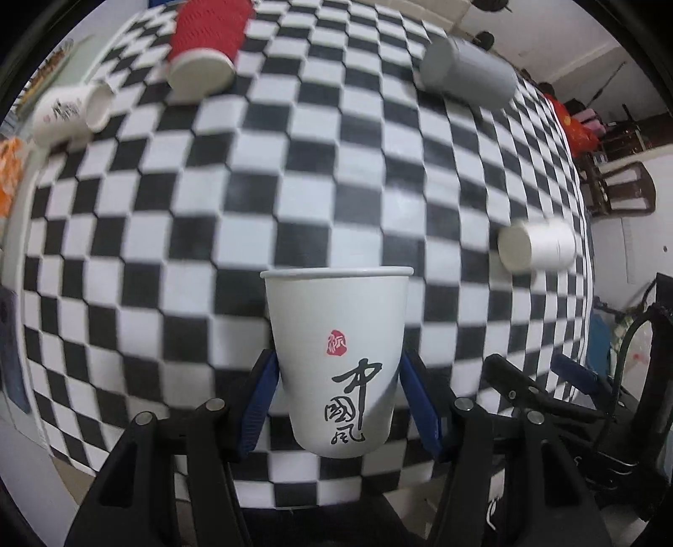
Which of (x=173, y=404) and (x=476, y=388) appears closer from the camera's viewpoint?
(x=173, y=404)

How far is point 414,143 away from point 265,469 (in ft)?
1.276

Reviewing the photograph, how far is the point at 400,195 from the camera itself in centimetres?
25.0

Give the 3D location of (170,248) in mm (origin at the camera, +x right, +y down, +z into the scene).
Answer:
(-147, -31, 192)

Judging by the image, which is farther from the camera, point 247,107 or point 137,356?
point 247,107

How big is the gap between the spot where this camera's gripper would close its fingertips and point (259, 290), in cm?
10.9

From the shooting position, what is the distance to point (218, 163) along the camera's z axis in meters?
0.203

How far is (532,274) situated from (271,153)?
1.259ft

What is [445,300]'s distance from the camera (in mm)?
262

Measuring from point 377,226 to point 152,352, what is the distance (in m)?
0.243

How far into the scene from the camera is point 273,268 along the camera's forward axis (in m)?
0.215

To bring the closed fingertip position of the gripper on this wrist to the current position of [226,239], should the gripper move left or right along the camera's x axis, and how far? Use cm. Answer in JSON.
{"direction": "left", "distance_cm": 9.5}

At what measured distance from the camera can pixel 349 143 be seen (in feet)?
0.775

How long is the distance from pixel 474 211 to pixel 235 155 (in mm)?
273

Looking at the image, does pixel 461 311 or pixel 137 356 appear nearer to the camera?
pixel 137 356

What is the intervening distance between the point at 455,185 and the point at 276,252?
220 millimetres

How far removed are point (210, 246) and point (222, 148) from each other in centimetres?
9.6

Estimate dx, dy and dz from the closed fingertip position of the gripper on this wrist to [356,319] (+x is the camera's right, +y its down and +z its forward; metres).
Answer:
(0.007, -0.022, -0.039)

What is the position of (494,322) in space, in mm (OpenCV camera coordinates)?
(199, 49, 285)

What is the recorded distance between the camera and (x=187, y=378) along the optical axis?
7.59 inches

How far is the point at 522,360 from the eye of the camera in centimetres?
30.7

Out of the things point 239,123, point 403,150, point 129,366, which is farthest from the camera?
point 403,150

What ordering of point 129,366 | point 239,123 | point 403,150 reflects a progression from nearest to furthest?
1. point 129,366
2. point 239,123
3. point 403,150

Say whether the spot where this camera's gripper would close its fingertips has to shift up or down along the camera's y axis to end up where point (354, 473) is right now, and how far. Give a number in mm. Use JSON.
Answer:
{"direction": "down", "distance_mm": 177}

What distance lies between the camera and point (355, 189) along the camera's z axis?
9.33 inches

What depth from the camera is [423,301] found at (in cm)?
25.5

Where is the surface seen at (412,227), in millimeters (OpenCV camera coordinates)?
(76, -58, 253)
